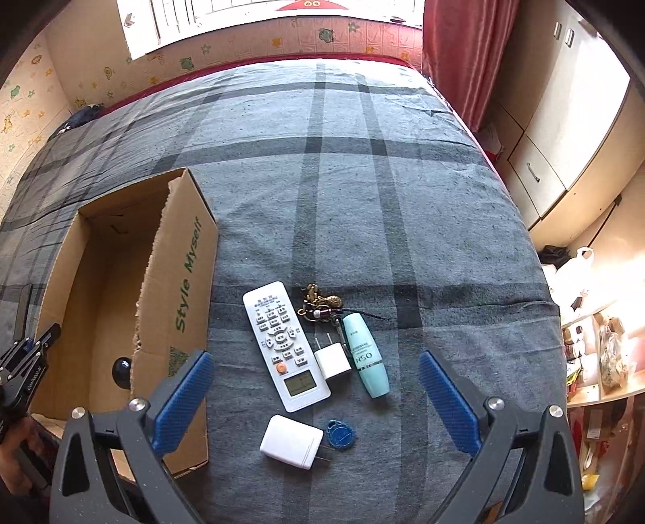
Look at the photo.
Is the white remote narrower than 83 millimetres or not? Format: JSON
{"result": true}
To bring the cardboard box located at <128, 290> to the white remote, should the robot move it toward the left or the right side of the image? Format: JSON
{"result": "right"}
Against the white remote, is the cardboard box located at <128, 290> down or up in the picture? Format: JSON
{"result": "up"}
